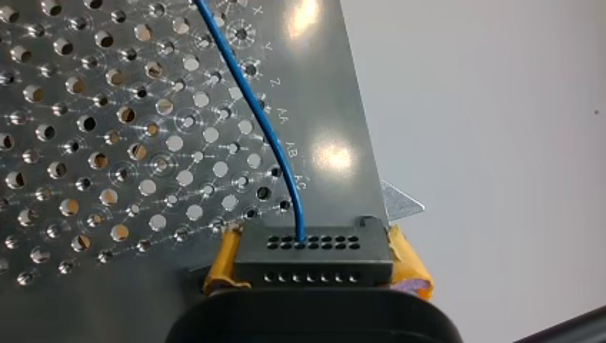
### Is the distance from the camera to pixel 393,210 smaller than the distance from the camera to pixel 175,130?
no

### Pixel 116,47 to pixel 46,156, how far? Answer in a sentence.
From pixel 116,47 to pixel 46,156 it is 6.7 centimeters.

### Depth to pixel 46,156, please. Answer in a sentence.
The camera sees pixel 46,156 at a depth of 22.2 centimeters.

